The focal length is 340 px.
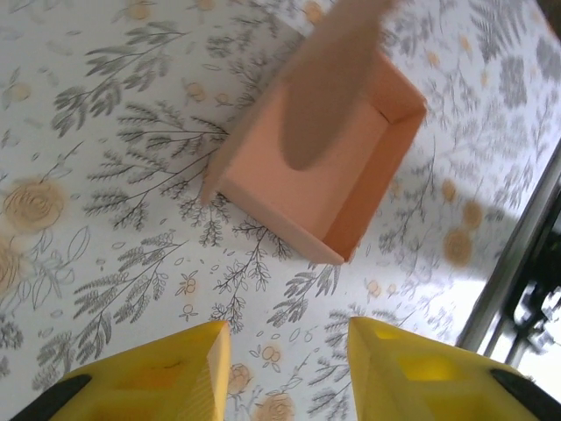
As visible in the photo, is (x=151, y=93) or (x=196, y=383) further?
(x=151, y=93)

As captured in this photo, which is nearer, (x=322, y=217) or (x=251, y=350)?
(x=251, y=350)

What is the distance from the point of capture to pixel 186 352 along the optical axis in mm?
73

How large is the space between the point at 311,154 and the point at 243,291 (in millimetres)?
115

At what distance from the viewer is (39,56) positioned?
19.7 cm

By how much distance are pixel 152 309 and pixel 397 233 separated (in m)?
0.203

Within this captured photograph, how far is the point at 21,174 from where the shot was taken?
187 mm

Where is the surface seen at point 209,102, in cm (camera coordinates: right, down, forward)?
(-5.1, -7.6, 23.8)

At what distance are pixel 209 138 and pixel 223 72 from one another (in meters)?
0.051

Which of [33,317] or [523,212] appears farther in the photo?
[523,212]

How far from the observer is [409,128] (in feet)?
0.893

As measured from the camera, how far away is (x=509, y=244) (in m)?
0.359

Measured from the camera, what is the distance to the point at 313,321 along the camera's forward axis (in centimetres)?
25.3

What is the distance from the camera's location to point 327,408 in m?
0.250

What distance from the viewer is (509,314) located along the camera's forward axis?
343 mm

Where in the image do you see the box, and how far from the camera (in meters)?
[351,184], 0.278 meters

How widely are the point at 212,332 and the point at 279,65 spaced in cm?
23.2

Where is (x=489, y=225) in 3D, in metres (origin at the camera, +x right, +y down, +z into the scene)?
(0.212, 0.015, 0.349)
